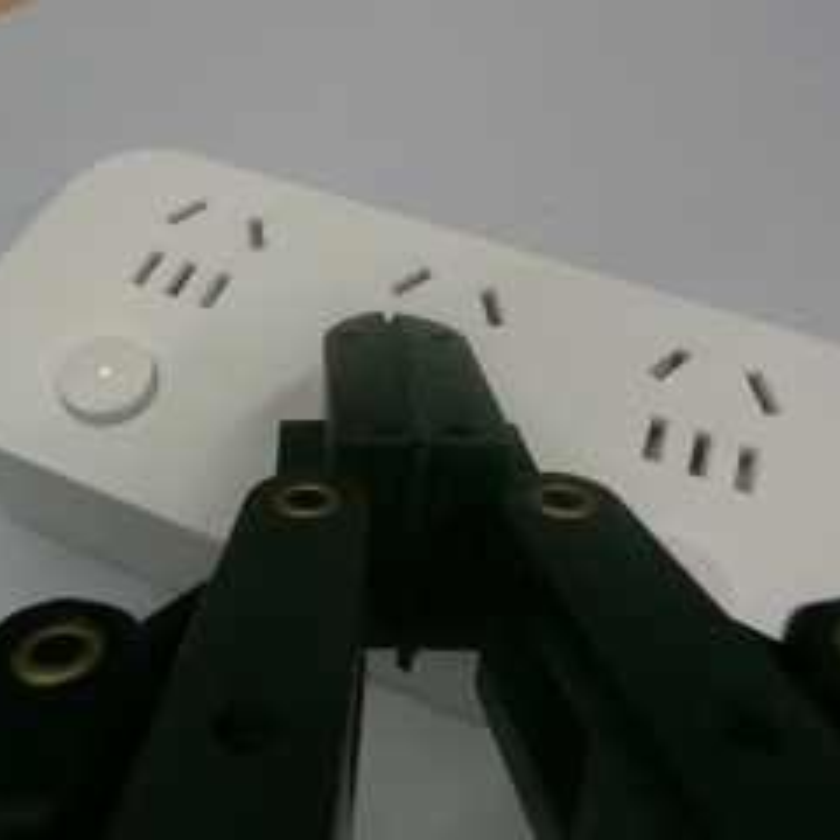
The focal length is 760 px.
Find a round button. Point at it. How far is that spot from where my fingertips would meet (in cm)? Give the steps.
Where the fingertips would meet: pixel (400, 433), depth ≈ 11.2 cm
Round button: pixel (106, 376), depth ≈ 11.7 cm
Ahead = object depth - fingertip depth = 11.7 - 11.2 = 0.5 cm
Right of the fingertips ≈ -4.5 cm
Down from the fingertips ≈ -0.9 cm
Distance = √(ahead² + right² + down²) = √(0.5² + (-4.5)² + (-0.9)²) = 4.6 cm
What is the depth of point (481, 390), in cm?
9.1
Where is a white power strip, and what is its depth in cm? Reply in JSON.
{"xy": [831, 474], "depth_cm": 10.8}
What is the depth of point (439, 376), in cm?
9.4
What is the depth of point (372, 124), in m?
0.198
